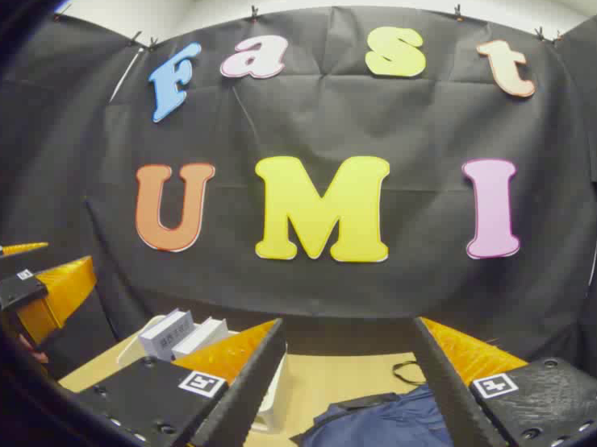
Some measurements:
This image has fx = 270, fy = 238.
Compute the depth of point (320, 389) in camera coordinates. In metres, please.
0.544 m
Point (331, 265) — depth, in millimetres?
654 mm
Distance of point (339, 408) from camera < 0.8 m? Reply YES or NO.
YES
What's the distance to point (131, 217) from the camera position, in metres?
0.741 m
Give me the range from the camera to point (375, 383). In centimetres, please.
54.3 cm
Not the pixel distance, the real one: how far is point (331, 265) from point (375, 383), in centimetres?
38.0 cm
